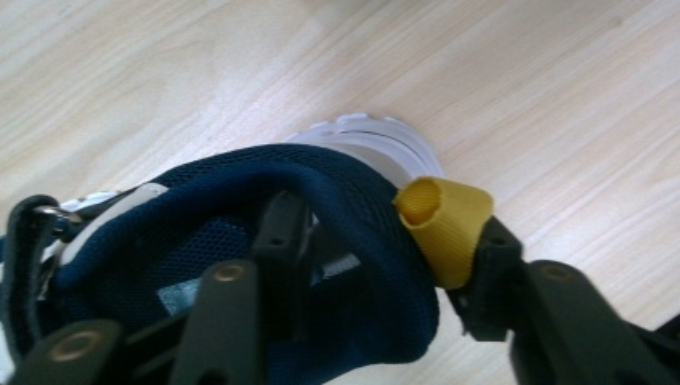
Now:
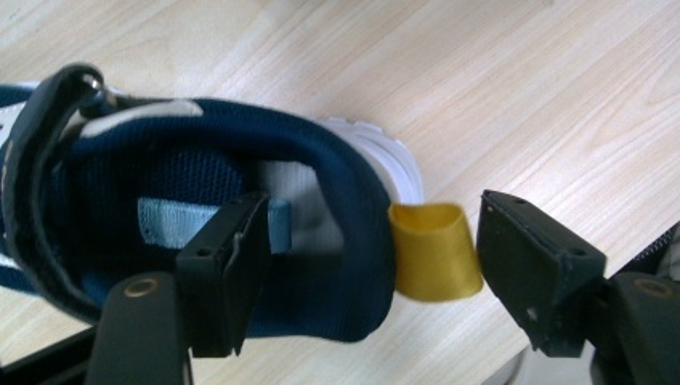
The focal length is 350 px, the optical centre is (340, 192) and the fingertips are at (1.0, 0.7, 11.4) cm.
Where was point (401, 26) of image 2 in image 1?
[455, 41]
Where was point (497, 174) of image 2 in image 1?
[547, 202]
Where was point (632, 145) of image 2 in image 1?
out of view
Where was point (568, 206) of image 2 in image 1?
[622, 242]
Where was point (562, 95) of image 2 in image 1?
[623, 123]
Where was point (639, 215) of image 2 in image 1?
out of view
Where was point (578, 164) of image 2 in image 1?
[636, 198]
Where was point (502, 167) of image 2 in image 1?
[553, 196]
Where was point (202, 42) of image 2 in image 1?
[247, 47]
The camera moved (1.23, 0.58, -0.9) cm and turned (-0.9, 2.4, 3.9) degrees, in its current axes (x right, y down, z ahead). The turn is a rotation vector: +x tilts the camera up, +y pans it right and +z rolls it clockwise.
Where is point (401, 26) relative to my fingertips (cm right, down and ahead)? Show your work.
Match in image 1: (455, 41)
Lens distortion: small
Without the rotation = (455, 41) rotated by (0.9, -2.4, -3.9) degrees = (429, 29)
Parallax in x = 429 - 401 = 28 px
Pixels from centre = 429 - 340 = 89 px
Depth = (focal length · move right - pixels from centre · move ahead) / parallax = (350 · 1.23 - 89 · (-0.9)) / 28 = (430.5 - (-80.1)) / 28 = 510.6 / 28 = 18.2 cm
Right of the camera = (x - centre x) · depth / focal length = (401 - 340) · 18.2 / 350 = 3.2 cm
Down from the camera = (y - centre y) · depth / focal length = (26 - 192) · 18.2 / 350 = -8.6 cm
From the fingertips = (right, down, depth) - fingertips = (3.2, -8.6, 18.2) - (1.0, 0.7, 11.4) = (2.2, -9.3, 6.8) cm
Is that point where the fingertips would close? no
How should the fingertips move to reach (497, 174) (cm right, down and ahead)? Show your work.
Match in image 1: (547, 202)
Lens distortion: small
Without the rotation = (547, 202) rotated by (0.9, -2.4, -3.9) degrees = (528, 183)
Parallax in x = 528 - 497 = 31 px
Pixels from centre = 528 - 340 = 188 px
Depth = (focal length · move right - pixels from centre · move ahead) / parallax = (350 · 1.23 - 188 · (-0.9)) / 31 = (430.5 - (-169.2)) / 31 = 599.7 / 31 = 19.3 cm
Right of the camera = (x - centre x) · depth / focal length = (497 - 340) · 19.3 / 350 = 8.7 cm
Down from the camera = (y - centre y) · depth / focal length = (174 - 192) · 19.3 / 350 = -1.0 cm
From the fingertips = (right, down, depth) - fingertips = (8.7, -1.0, 19.3) - (1.0, 0.7, 11.4) = (7.7, -1.7, 7.9) cm
Is that point where the fingertips would close? no
